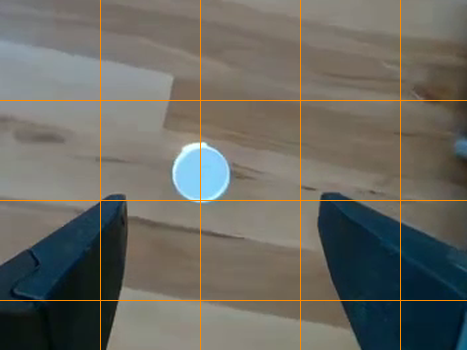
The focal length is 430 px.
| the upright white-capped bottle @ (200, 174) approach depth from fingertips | 86 mm |
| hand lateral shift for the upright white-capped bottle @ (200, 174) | left: 5 mm |
